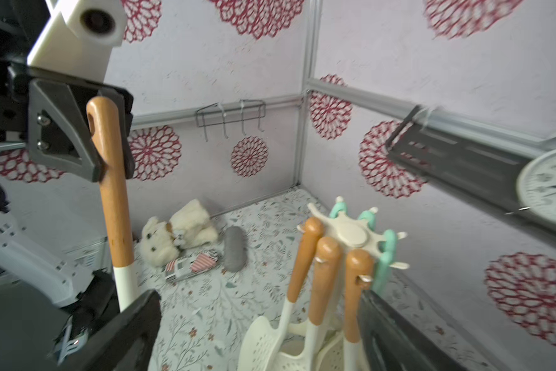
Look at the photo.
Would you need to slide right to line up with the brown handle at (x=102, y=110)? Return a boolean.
false
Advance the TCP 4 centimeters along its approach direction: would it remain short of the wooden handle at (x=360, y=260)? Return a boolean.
true
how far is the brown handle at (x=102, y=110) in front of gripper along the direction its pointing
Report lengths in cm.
9
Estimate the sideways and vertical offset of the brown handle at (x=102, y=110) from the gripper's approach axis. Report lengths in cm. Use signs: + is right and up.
(-11, 7)
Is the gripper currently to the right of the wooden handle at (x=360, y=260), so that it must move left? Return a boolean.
false
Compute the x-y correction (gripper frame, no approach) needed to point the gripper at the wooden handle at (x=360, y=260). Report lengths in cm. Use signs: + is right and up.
(8, -4)
